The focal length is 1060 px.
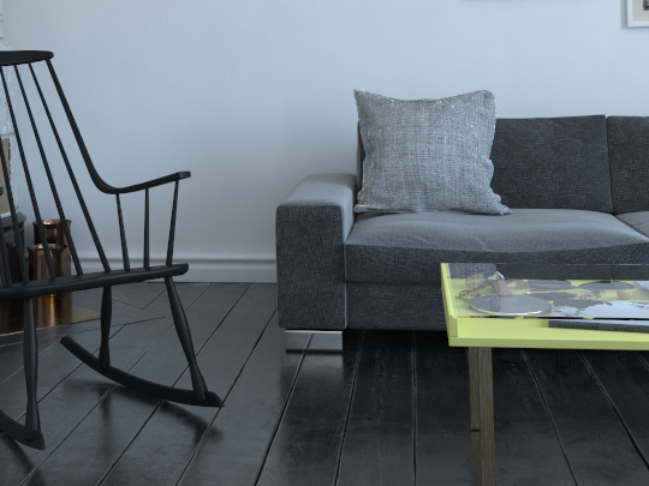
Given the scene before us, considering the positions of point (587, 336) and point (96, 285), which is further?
point (96, 285)

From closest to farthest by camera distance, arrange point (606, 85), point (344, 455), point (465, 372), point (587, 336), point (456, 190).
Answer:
point (587, 336) → point (344, 455) → point (465, 372) → point (456, 190) → point (606, 85)

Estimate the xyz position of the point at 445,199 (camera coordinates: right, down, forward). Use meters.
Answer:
(0.43, -0.16, 3.88)

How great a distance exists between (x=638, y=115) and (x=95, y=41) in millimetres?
2343

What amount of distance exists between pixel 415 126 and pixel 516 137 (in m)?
0.45

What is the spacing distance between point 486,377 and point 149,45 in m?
2.73

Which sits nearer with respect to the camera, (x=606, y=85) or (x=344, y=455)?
(x=344, y=455)

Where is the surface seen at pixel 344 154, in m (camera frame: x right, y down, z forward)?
(0.09, -0.38, 4.60)

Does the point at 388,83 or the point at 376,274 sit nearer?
the point at 376,274

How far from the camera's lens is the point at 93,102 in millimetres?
4656

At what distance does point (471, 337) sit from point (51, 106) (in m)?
2.95

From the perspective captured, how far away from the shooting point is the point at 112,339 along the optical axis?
3747mm

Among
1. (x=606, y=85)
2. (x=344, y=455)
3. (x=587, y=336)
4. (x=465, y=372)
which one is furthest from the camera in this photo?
(x=606, y=85)

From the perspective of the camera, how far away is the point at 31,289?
8.59ft

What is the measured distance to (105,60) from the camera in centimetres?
462

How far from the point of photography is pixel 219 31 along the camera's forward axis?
456 cm

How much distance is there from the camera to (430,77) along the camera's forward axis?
4.52 metres

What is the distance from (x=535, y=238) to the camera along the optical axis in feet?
11.5

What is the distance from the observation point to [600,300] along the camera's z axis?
9.74 meters

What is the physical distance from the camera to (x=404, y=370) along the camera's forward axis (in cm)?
336

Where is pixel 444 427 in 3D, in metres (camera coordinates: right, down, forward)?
(0.30, 0.46, 2.85)

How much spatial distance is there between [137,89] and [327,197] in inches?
56.1

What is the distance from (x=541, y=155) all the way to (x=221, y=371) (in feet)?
5.10
